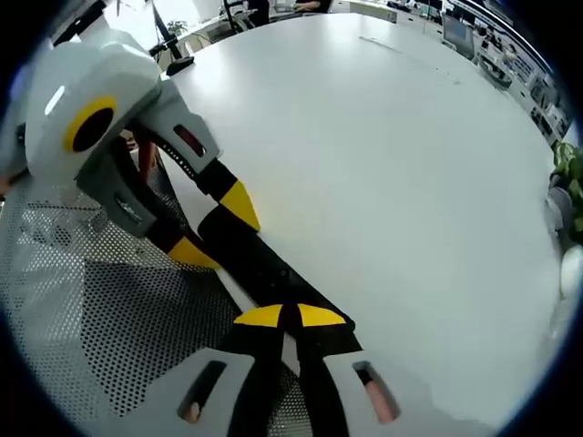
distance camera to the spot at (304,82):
10 in.
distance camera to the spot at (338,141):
8 in.
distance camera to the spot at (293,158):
7 in.
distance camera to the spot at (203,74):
13 in.
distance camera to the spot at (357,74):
10 in.
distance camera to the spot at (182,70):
15 in.
